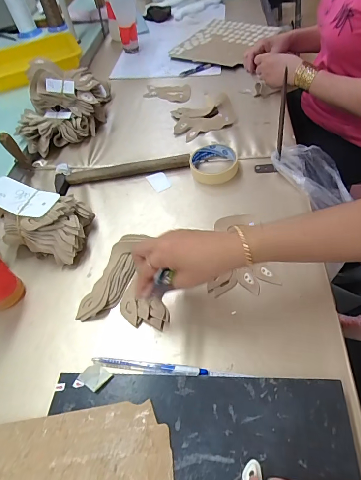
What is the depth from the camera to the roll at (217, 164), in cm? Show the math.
Edge pixels: (189, 164), (238, 164)
True size across the view ≈ 9.1 cm
Apparent size = 238 - 189 = 49 px
Focal length ≈ 330 px
Distance from the camera = focal length · true size / apparent size = 330 · 9.1 / 49 = 61.3 cm
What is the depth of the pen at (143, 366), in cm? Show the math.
Edge pixels: (93, 362), (208, 374)
True size across the view ≈ 13.6 cm
Apparent size = √((208 - 93)² + (374 - 362)²) = 116 px
Distance from the camera = focal length · true size / apparent size = 330 · 13.6 / 116 = 38.7 cm
